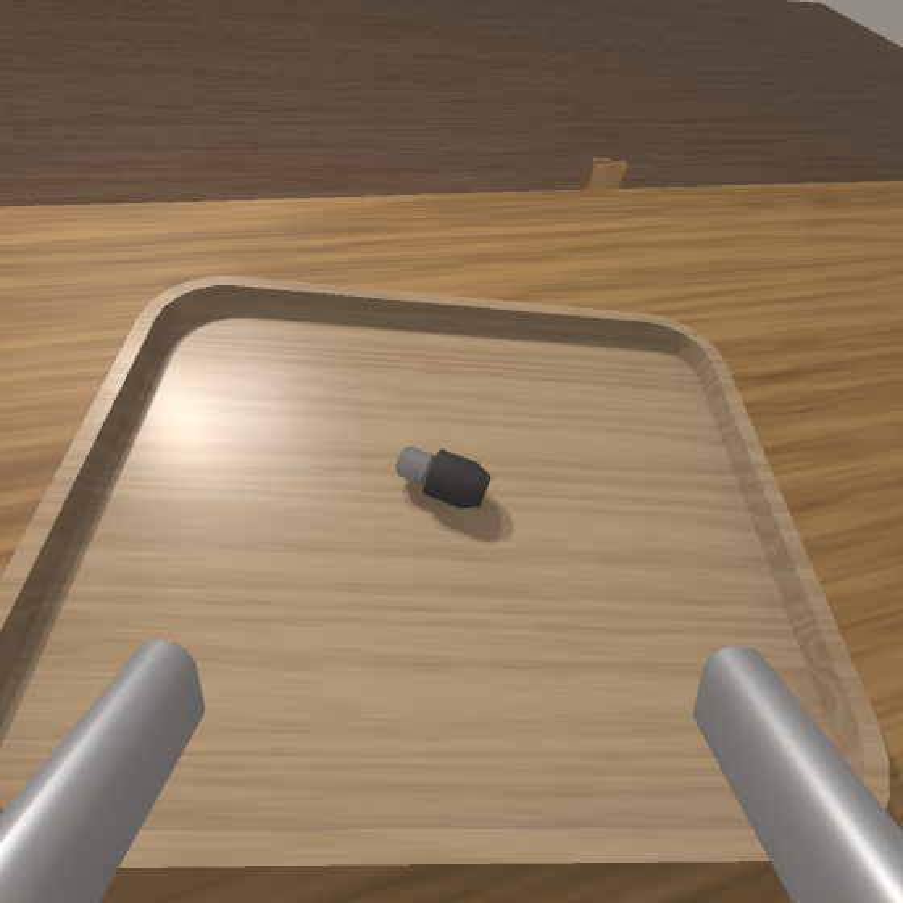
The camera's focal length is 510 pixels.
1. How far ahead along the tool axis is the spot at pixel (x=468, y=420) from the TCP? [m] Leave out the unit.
0.144
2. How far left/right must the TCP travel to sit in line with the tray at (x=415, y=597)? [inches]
left by 0.5
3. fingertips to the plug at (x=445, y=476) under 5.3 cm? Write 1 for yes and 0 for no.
0
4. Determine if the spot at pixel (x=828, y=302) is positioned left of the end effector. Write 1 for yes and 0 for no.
0
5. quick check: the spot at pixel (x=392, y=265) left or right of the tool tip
left
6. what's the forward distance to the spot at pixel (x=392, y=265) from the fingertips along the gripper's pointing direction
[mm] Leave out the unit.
235
